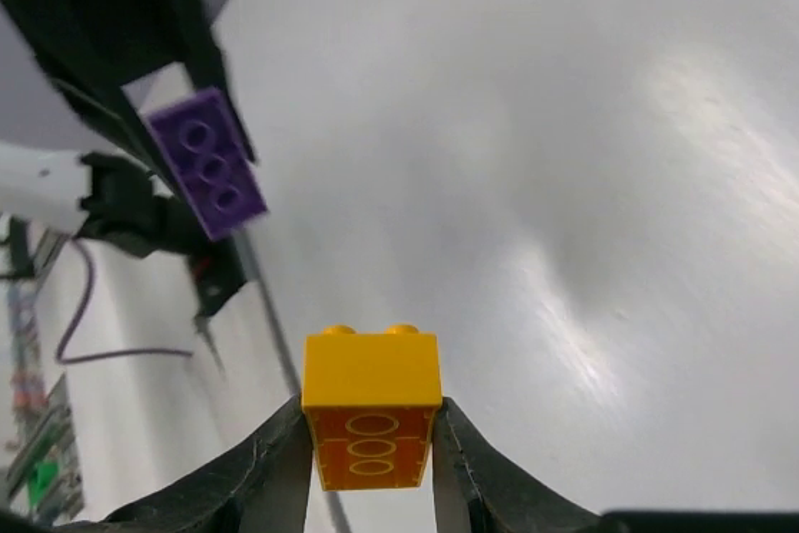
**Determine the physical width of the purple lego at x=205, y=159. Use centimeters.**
Something like 3.2 centimeters.

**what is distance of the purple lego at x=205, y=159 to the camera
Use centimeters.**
Close to 23.9 centimeters.

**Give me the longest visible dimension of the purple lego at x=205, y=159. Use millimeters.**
About 60 millimeters, I think.

